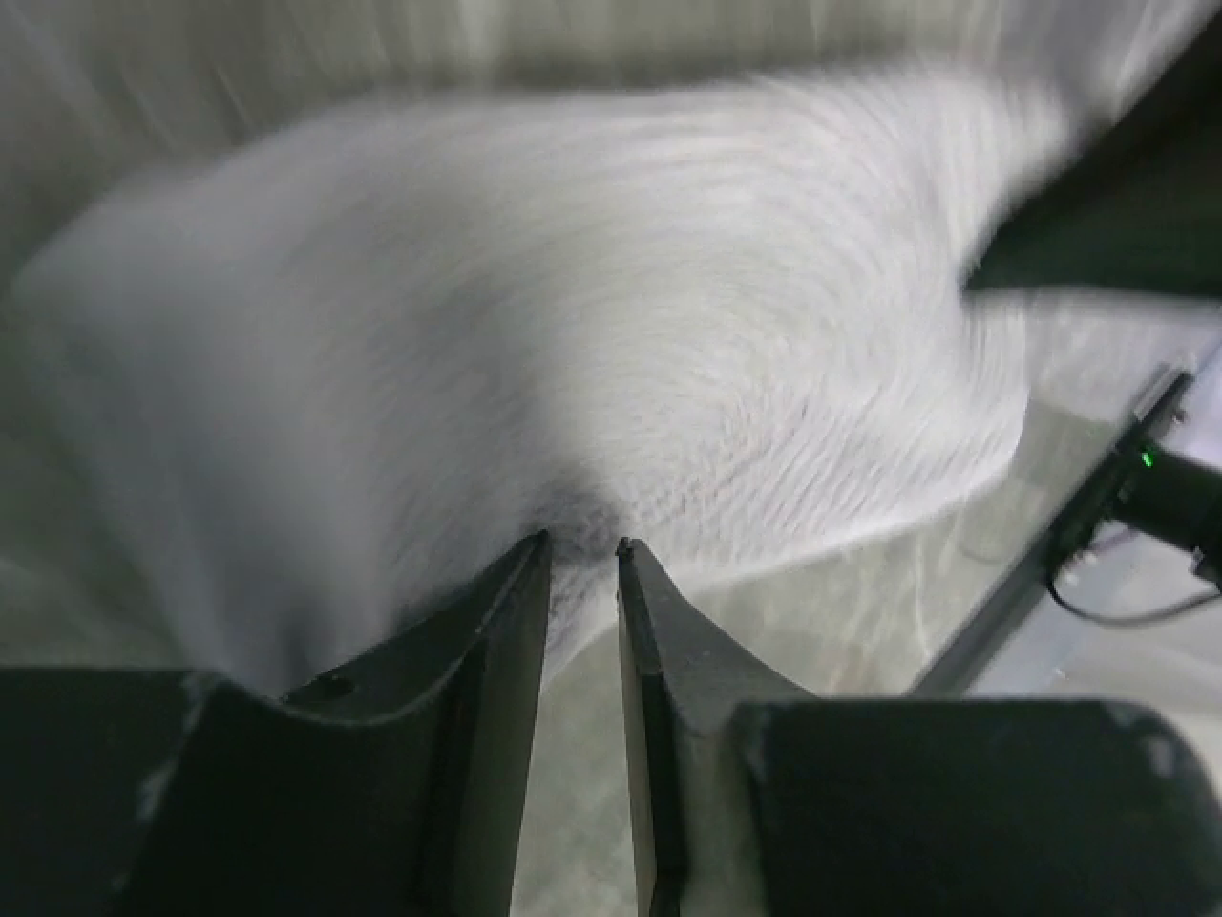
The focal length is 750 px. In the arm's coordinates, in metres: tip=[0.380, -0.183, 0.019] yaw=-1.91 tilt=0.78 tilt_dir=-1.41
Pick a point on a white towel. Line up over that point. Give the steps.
White towel: pixel (401, 339)
Going straight down, the gripper lands at: (555, 534)
Offset right in the image ≈ -0.028 m
Offset up in the image ≈ 0.050 m
Image right, in the arm's axes = (cos(yaw), sin(yaw)) = (cos(-1.91), sin(-1.91)) = (-0.333, -0.943)
Image up, in the arm's axes = (-sin(yaw), cos(yaw)) = (0.943, -0.333)
Move = offset right * image right + offset up * image up = -0.028 * (-0.333, -0.943) + 0.050 * (0.943, -0.333) = (0.056, 0.010) m
Target = tip + move = (0.380, -0.183) + (0.056, 0.010) = (0.436, -0.173) m
Length of the move = sqrt(0.056^2 + 0.010^2) = 0.057 m
Lined up before moving (within 0.02 m)? 0.057 >= 0.02, so no
